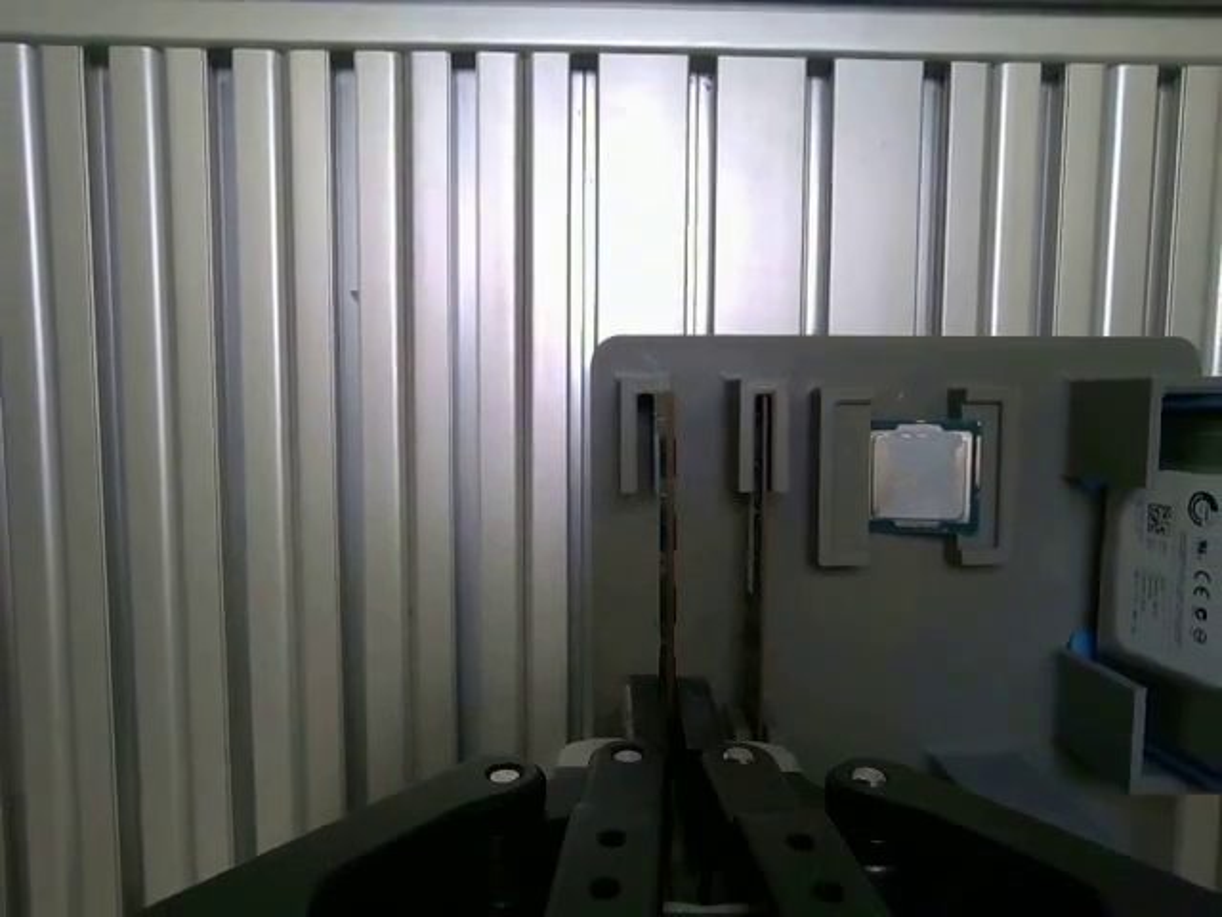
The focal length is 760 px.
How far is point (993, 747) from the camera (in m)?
0.259
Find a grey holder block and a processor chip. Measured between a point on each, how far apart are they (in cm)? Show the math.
Grey holder block: at (842, 409), depth ≈ 24.0 cm
Processor chip: at (923, 459), depth ≈ 24.2 cm
Offset across the image ≈ 3.1 cm
Depth offset = 24.2 - 24.0 = 0.2 cm
Straight-line distance = sqrt(offset across the image^2 + depth offset^2) = sqrt(3.1^2 + 0.2^2) = 3.1 cm
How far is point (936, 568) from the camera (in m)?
0.254
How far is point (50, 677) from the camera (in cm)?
25.6
